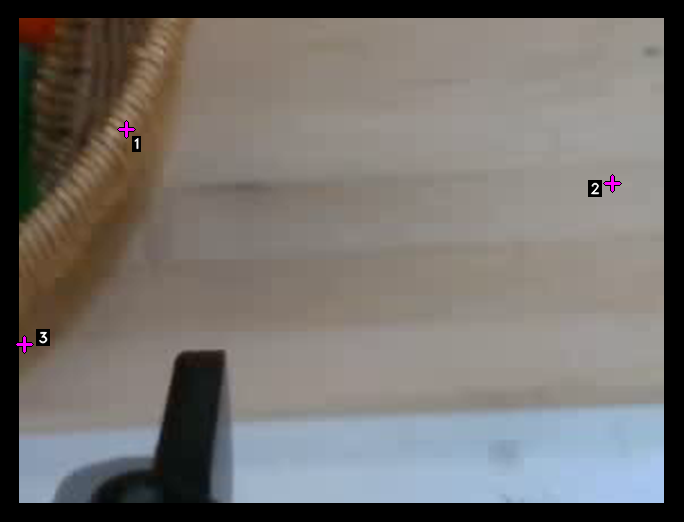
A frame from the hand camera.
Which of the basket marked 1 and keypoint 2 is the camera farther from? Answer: Keypoint 2.
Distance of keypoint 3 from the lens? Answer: 41.9 cm.
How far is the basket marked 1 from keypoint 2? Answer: 15.5 cm.
